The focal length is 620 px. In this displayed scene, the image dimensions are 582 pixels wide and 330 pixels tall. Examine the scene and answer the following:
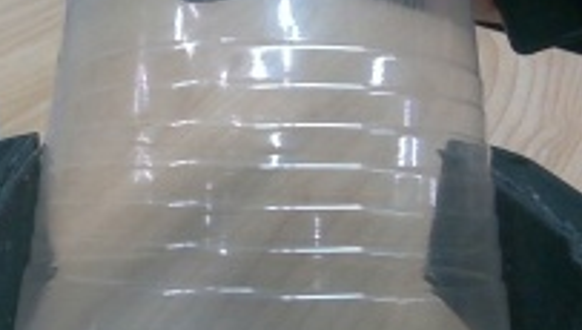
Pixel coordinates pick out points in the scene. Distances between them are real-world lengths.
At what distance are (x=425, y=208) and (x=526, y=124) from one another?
287mm

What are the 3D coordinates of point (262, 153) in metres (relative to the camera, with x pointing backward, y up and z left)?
(-0.075, 0.001, 0.004)

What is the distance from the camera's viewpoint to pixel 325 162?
76mm

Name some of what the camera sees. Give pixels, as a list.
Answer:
- clear ribbed plastic cup (270, 233)

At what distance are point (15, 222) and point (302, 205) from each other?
0.039m

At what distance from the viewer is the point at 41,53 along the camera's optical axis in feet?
1.141

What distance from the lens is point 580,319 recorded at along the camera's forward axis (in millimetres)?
73

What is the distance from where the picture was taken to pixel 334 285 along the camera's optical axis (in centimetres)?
7.3

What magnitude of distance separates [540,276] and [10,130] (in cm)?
26.4

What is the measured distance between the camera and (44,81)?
323 mm

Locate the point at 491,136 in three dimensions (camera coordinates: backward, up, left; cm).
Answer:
(-33.2, 1.4, -9.8)

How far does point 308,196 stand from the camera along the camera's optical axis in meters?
0.074

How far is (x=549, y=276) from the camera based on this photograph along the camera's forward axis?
76 mm

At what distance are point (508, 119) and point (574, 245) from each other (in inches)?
11.36

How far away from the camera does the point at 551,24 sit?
133 mm
